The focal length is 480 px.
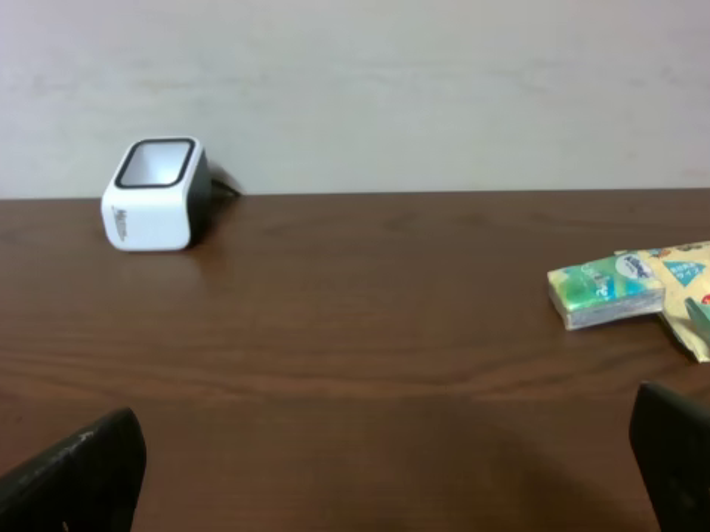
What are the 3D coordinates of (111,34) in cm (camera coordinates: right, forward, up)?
(-26.9, 53.6, 25.6)

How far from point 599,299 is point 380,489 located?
0.713 ft

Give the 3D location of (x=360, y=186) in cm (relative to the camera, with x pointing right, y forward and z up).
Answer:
(0.7, 61.0, 10.0)

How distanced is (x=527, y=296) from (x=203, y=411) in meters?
0.276

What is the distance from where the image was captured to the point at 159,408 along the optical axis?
32.5cm

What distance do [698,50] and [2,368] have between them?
2.393 feet

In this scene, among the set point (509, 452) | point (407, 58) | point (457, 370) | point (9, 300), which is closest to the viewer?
point (509, 452)

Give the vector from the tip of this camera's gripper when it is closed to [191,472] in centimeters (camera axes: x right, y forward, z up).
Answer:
(-9.8, 18.7, -8.6)

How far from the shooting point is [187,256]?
19.64 inches

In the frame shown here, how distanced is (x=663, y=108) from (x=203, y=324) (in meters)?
0.555

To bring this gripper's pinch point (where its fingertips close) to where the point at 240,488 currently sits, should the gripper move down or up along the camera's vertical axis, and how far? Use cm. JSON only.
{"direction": "down", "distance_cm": 9.1}

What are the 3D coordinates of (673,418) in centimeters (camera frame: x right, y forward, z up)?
(5.4, 7.8, -2.6)

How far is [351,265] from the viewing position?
47.1 centimetres

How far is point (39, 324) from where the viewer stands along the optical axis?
0.411 meters

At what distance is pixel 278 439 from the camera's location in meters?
0.299

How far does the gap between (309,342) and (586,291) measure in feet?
0.714

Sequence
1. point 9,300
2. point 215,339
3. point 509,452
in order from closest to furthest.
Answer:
point 509,452 < point 215,339 < point 9,300

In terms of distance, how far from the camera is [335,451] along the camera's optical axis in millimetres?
289

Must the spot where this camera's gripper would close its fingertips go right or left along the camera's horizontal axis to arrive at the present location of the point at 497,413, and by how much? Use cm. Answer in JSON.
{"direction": "right", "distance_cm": 8.9}

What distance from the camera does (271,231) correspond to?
0.537 metres

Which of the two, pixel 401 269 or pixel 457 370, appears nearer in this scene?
pixel 457 370

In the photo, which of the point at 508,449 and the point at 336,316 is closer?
the point at 508,449

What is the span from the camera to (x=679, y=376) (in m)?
0.322

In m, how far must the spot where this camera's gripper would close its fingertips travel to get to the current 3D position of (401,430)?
0.217

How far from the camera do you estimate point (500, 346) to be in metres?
0.359

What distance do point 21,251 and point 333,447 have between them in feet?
1.414

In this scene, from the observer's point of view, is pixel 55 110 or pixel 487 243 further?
pixel 55 110
